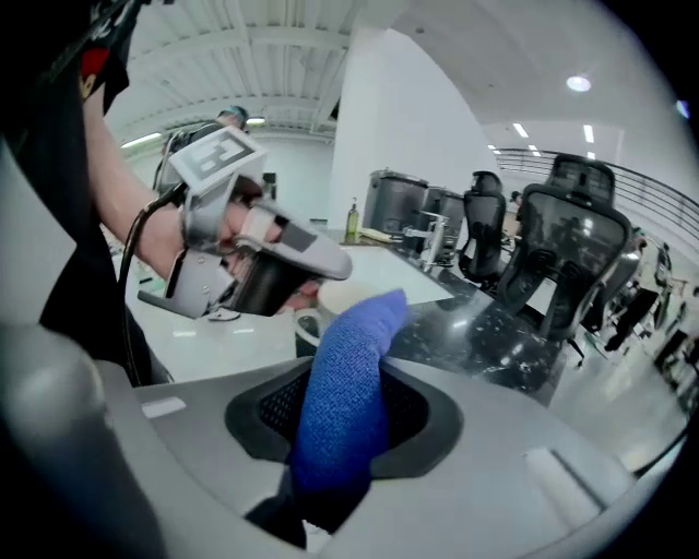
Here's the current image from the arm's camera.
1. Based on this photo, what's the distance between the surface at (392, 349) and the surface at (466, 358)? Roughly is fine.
Roughly 0.1 m.
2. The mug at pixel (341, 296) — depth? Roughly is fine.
I'd say 0.2 m.
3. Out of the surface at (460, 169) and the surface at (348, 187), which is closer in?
Pretty sure it's the surface at (348, 187).
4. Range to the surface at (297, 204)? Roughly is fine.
4.1 m, roughly.
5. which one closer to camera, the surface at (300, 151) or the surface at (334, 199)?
The surface at (334, 199), it seems.
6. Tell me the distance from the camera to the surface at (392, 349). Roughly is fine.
The surface at (392, 349) sits about 0.2 m away.
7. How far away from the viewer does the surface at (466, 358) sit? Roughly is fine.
That's 0.2 m.
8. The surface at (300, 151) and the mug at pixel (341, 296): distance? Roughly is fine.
The distance is about 4.8 m.
